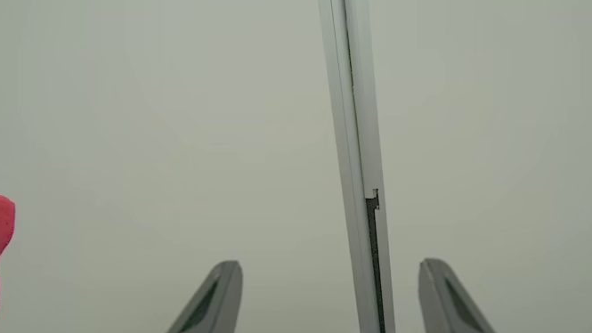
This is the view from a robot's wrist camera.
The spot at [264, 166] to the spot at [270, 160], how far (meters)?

approx 0.014 meters

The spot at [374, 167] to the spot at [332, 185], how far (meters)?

approx 0.075 meters

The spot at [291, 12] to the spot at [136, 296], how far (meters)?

approx 0.598 meters

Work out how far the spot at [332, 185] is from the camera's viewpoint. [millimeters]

727 millimeters from the camera.

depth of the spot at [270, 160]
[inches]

29.5 inches from the camera.

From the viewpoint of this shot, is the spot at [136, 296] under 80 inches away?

yep

